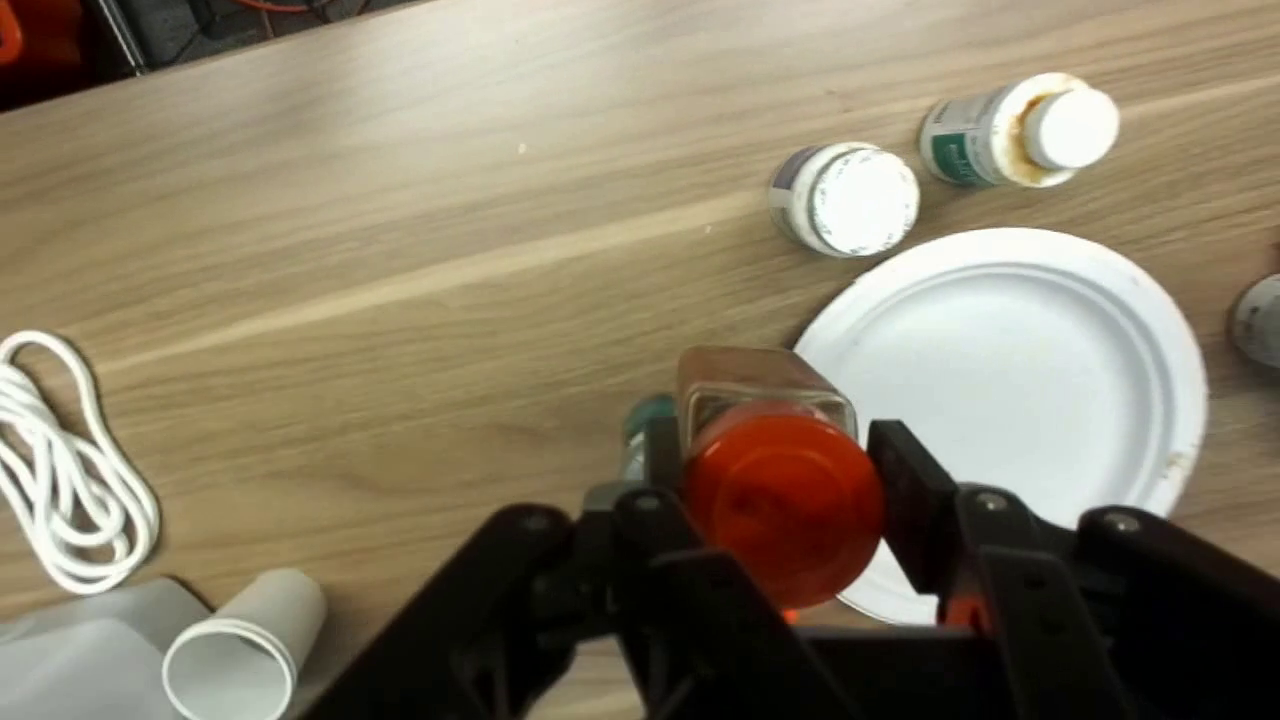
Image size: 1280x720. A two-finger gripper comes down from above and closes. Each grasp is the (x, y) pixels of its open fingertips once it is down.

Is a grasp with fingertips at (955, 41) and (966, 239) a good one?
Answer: No

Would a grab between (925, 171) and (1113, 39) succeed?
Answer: Yes

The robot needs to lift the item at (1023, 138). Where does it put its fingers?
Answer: [[1021, 214], [1025, 49]]

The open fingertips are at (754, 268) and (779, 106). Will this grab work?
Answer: No

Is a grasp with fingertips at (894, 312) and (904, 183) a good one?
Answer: No

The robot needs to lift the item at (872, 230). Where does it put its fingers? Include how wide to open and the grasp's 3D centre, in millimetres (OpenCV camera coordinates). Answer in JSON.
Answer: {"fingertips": [[826, 277], [856, 116]], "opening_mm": 66, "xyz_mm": [83, -69, 307]}

